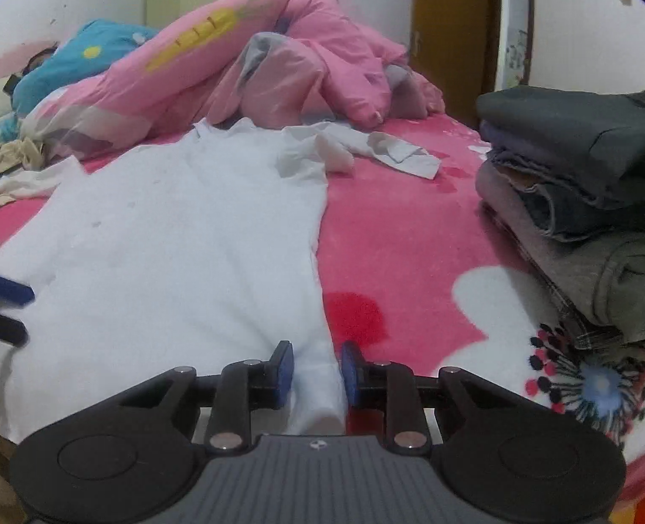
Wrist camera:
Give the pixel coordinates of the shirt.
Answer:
(173, 259)
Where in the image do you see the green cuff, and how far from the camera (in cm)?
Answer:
This photo doesn't show any green cuff.
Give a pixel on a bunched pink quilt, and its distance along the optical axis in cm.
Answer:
(258, 69), 53.0 cm
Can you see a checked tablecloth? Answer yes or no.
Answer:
no
